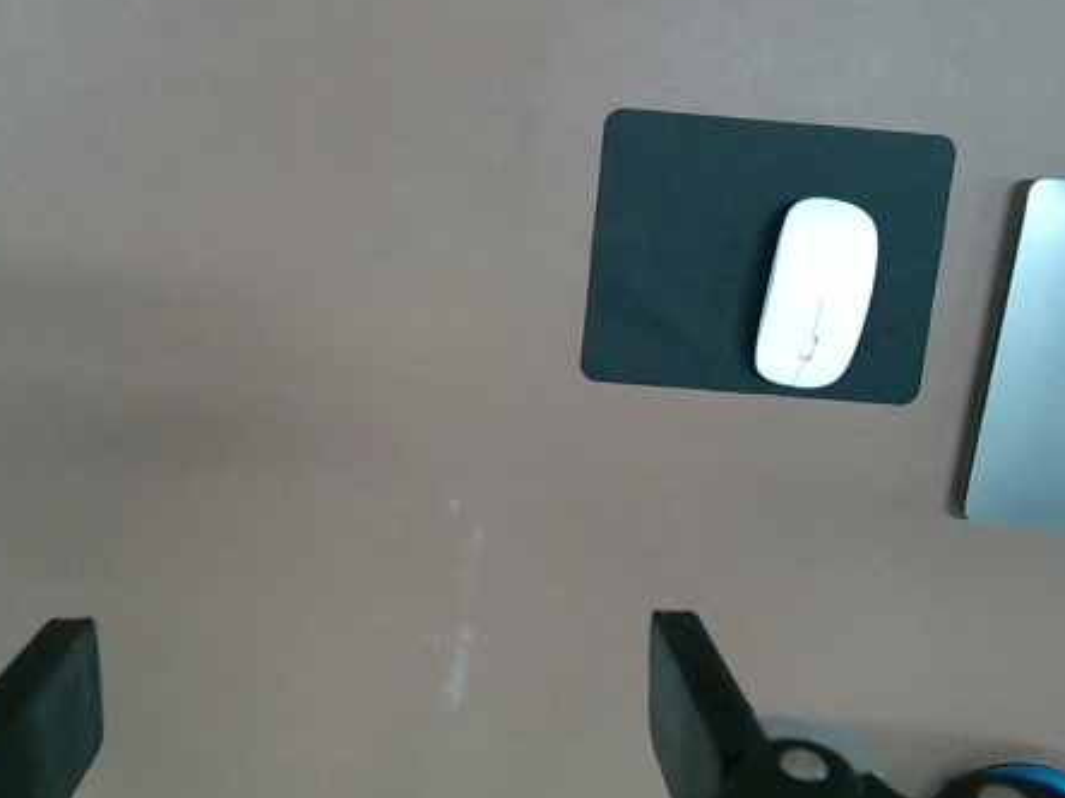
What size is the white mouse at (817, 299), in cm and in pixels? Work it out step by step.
Actual size: about 11.3 cm
Opposite edges: (798, 388), (839, 203)
Size in pixels = sqrt((839 - 798)^2 + (388 - 203)^2) = 189 px
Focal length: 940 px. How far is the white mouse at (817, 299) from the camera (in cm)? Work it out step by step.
Distance = focal length * actual size / size in pixels = 940 * 11.3 / 189 = 56.2 cm
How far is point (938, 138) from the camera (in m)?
0.545
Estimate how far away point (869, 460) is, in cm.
57.8
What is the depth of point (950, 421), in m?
0.574
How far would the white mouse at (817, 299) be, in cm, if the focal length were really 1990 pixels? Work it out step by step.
Distance = focal length * actual size / size in pixels = 1990 * 11.3 / 189 = 119.0 cm
